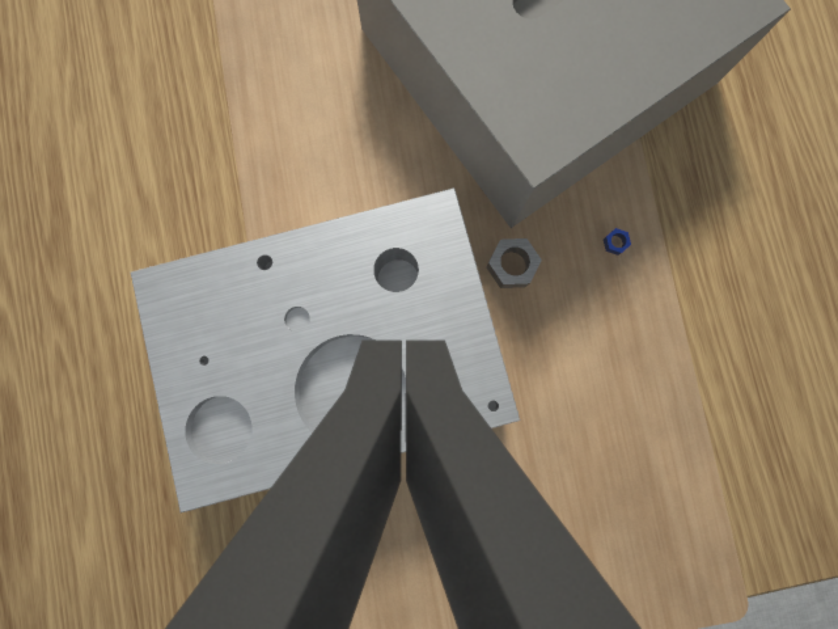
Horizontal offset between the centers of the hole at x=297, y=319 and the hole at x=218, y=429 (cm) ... 6.3
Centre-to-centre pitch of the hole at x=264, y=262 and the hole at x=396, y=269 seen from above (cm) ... 6.4
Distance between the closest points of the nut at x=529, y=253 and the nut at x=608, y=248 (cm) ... 4.1
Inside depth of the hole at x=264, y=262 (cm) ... 1.4
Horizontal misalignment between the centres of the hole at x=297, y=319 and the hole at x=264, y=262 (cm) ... 3.2
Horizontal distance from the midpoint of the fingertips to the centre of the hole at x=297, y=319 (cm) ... 6.4
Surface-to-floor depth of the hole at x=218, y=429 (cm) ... 0.8
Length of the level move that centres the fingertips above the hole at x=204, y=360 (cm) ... 10.0
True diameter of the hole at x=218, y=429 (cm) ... 3.2
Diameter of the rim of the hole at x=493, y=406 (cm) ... 0.5
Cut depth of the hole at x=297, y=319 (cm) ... 0.4
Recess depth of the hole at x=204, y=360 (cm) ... 0.6
